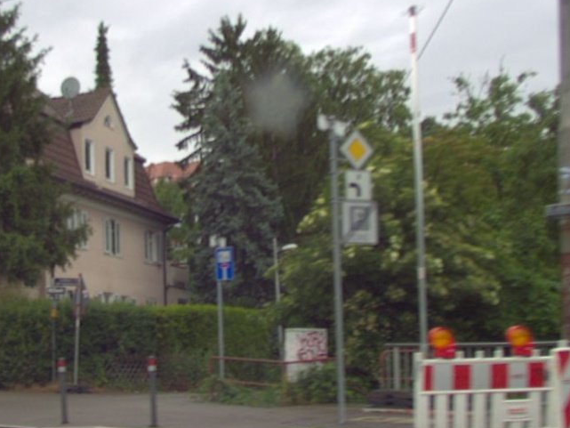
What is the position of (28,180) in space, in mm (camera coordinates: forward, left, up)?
(25764, 7631, 1040)

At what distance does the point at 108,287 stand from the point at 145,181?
815 cm

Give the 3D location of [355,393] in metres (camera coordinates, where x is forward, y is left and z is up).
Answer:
(16.59, -1.25, -3.22)

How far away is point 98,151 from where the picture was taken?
3691 centimetres

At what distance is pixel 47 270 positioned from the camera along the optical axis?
27.8 meters

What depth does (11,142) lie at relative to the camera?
26.0 metres

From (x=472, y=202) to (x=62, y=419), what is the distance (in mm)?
11038

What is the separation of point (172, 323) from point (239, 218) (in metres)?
13.0

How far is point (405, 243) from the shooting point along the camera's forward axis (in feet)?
54.5

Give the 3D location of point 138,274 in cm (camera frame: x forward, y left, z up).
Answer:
(3964, 665, -259)

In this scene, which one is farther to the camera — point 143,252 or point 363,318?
point 143,252

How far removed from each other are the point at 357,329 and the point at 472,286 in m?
2.21

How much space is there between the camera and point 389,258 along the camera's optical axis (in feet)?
54.3

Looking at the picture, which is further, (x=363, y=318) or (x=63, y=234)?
(x=63, y=234)

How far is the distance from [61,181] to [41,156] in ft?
10.5

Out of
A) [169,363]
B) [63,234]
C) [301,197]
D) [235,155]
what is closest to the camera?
[169,363]

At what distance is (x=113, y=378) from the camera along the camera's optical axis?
23.1 meters

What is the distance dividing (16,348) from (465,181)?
1142 centimetres

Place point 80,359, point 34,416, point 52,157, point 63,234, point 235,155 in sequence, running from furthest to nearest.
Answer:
point 235,155 > point 52,157 > point 63,234 > point 80,359 > point 34,416

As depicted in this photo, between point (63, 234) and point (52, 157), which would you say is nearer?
point (63, 234)

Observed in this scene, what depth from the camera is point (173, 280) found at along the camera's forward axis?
145ft

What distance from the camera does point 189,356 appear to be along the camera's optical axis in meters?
26.7

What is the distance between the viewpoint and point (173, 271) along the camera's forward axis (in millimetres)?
44475
